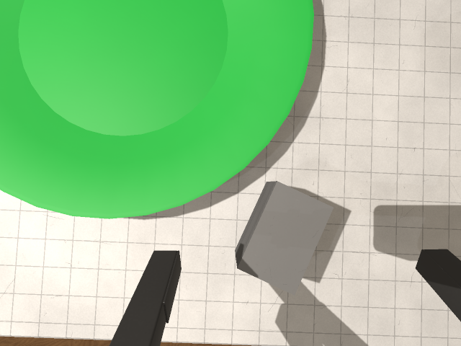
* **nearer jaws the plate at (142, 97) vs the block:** The block
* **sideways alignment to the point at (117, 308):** 99 mm to the left
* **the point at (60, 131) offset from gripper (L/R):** 134 mm to the left
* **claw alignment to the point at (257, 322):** 10 mm to the left, 82 mm down
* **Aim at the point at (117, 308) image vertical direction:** Down
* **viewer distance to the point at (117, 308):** 168 mm
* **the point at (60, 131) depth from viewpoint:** 166 mm
